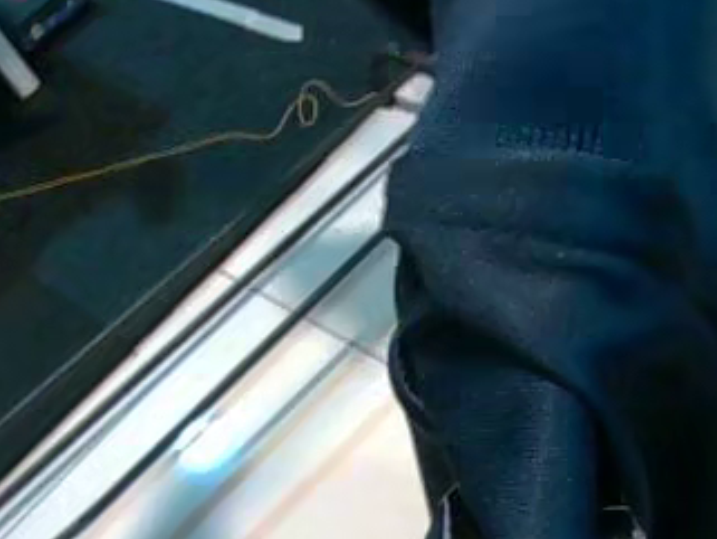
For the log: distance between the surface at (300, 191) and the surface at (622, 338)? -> 128.4 centimetres
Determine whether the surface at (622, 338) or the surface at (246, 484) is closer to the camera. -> the surface at (622, 338)
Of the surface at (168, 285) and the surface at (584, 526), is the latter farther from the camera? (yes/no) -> no
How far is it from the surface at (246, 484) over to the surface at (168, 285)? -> 36.1 centimetres
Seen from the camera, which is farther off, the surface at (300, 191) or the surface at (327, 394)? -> the surface at (300, 191)
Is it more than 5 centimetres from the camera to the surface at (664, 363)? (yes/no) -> yes
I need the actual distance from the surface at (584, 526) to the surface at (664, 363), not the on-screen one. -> 2.4 centimetres
